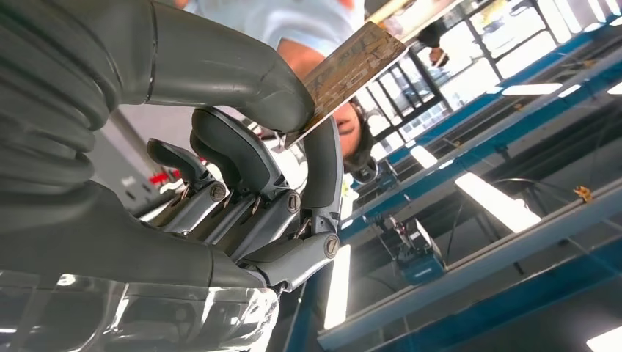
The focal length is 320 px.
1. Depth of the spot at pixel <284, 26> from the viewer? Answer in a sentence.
The spot at pixel <284, 26> appears at a camera distance of 748 mm.
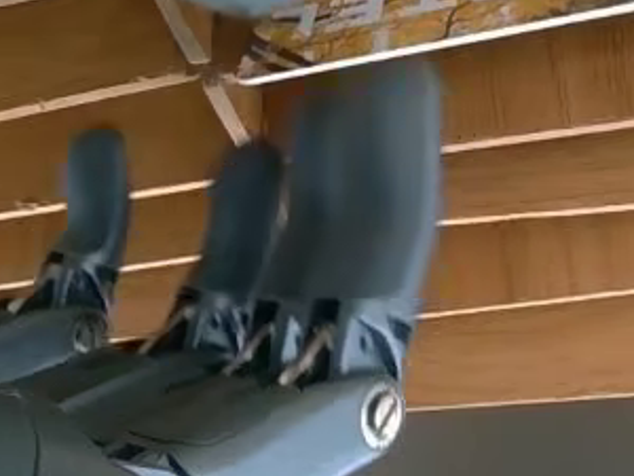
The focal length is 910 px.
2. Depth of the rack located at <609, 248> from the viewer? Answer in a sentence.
The rack located at <609, 248> appears at a camera distance of 197 mm.
